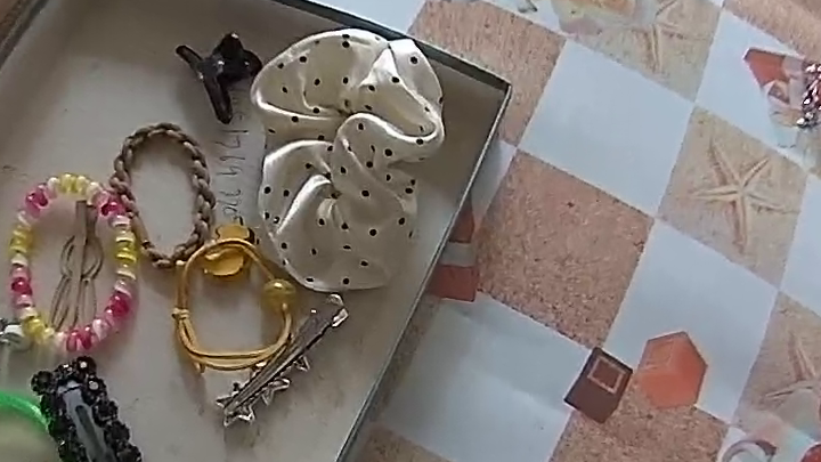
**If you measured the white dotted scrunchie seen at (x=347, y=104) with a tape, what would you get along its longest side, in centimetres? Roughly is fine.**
10

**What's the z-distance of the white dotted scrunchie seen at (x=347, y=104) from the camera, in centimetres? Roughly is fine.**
26

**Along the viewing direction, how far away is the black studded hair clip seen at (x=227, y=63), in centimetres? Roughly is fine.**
28

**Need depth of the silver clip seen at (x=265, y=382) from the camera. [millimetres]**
263

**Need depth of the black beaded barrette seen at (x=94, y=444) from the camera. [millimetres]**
258

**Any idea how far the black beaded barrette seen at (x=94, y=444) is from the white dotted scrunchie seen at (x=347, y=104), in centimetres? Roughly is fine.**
16

